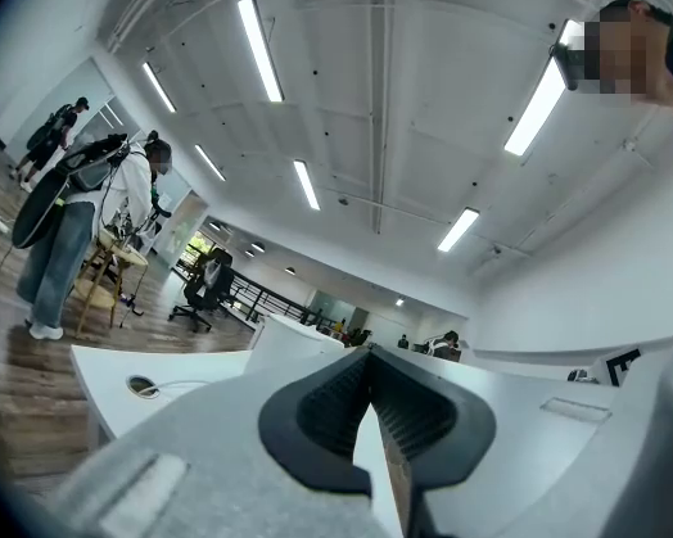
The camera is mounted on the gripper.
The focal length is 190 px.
From the viewpoint of this photo, the spot at (497, 114) is 1.16 m away.
From the viewpoint of this photo, the spot at (305, 147) is 3.17 m away.
From the viewpoint of this photo, the spot at (261, 154) is 4.05 m away.
From the viewpoint of this photo, the spot at (394, 105) is 1.72 m away.
From the viewpoint of this photo, the spot at (231, 162) is 4.84 m away.
